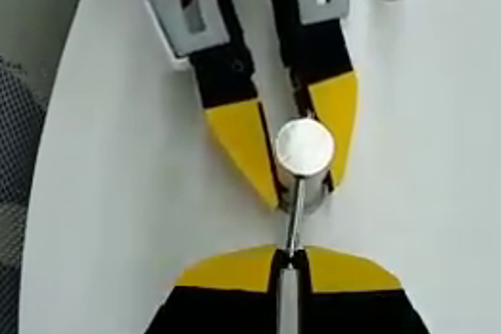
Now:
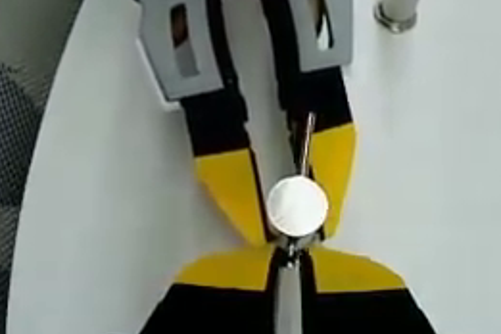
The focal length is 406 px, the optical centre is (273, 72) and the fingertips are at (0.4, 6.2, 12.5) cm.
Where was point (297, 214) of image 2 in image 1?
[305, 151]
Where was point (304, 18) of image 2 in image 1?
out of view
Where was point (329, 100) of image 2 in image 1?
[329, 53]
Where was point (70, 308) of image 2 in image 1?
[80, 305]
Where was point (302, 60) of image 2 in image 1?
[302, 14]
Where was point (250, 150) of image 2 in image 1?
[258, 102]
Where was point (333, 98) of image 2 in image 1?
[333, 50]
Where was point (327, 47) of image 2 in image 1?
[325, 1]
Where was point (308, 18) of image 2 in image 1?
out of view
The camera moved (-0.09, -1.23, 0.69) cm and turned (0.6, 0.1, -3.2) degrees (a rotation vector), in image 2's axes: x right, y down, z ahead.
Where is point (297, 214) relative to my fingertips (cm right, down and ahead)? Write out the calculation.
Match in image 1: (305, 151)
Lens distortion: too large to triangulate
Estimated depth: about 11.7 cm
Right of the camera: about 0.7 cm
Down from the camera: about 4.3 cm
From the fingertips = (right, down, depth) - fingertips = (0.7, 4.3, 11.7) - (0.4, 6.2, 12.5) = (0.3, -1.9, -0.8) cm
Is that point where the fingertips would close? no
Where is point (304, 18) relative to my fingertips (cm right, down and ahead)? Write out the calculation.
Match in image 1: out of view, so can't triangulate
Estimated depth: about 14.9 cm
Right of the camera = (x - centre x) * depth / focal length = (304 - 273) * 14.9 / 406 = 1.1 cm
Down from the camera = (y - centre y) * depth / focal length = (18 - 72) * 14.9 / 406 = -2.0 cm
From the fingertips = (right, down, depth) - fingertips = (1.1, -2.0, 14.9) - (0.4, 6.2, 12.5) = (0.7, -8.2, 2.4) cm
Is that point where the fingertips would close? no
